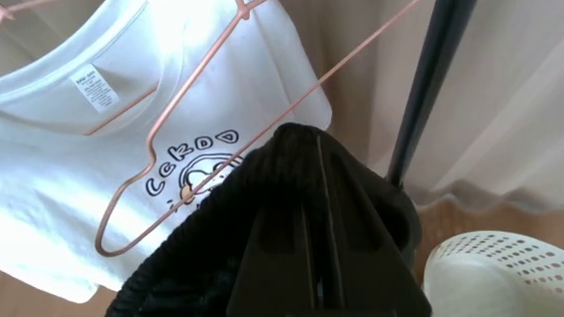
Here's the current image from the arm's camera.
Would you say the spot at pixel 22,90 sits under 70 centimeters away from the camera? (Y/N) Y
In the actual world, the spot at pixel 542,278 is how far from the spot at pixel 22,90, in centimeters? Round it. 122 centimeters
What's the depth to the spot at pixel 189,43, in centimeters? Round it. Close to 36 centimeters.
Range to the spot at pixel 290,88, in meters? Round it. Estimated at 0.52 meters.
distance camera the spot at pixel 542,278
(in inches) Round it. Roughly 36 inches.
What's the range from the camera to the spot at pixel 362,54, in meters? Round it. 0.57 meters from the camera.
